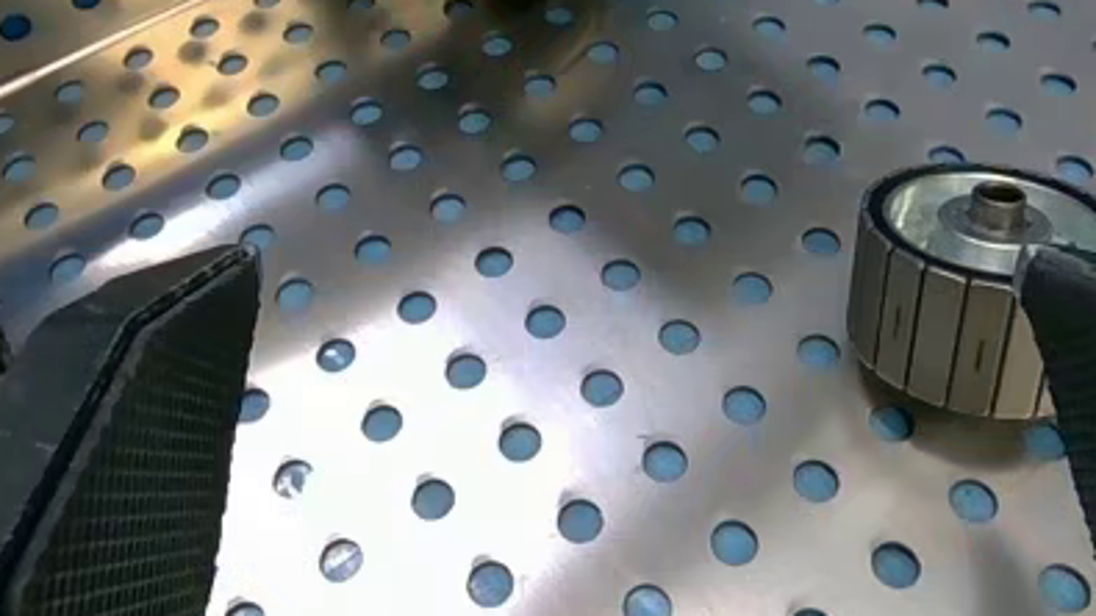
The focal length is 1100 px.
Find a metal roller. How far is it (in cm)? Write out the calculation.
Position in the image: (933, 323)
Edge pixels: (937, 405), (1015, 173)
Apparent span = √((1015 − 937)² + (405 − 173)²) = 245 px
Actual span ≈ 3.4 cm
Depth = focal length × actual span / apparent span = 1100 × 3.4 / 245 = 15.3 cm
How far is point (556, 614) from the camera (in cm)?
14.6
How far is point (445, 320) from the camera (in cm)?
17.9
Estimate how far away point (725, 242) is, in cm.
18.5
